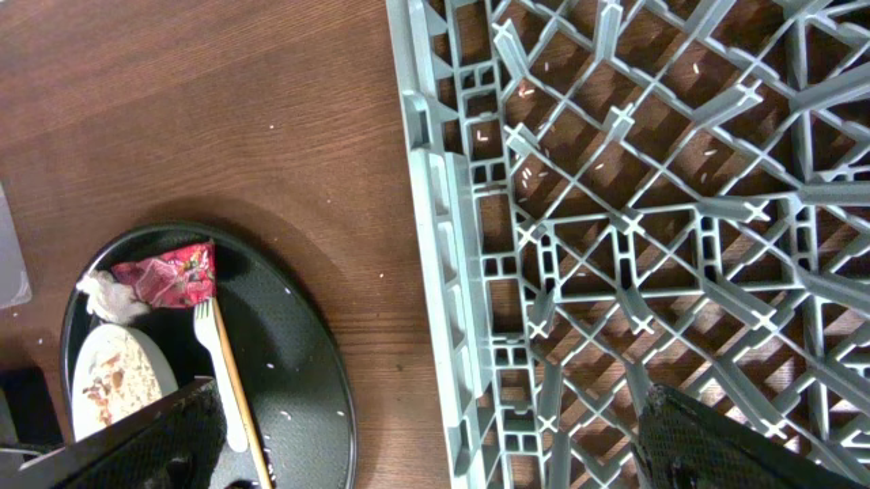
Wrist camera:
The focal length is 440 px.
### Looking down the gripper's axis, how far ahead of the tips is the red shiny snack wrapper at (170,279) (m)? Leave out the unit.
0.288

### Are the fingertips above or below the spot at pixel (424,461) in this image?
above

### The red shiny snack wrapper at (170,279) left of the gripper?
yes

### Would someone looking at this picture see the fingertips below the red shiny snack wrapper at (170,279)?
yes

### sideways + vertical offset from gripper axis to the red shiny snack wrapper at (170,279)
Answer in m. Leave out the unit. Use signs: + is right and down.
-0.248, 0.131

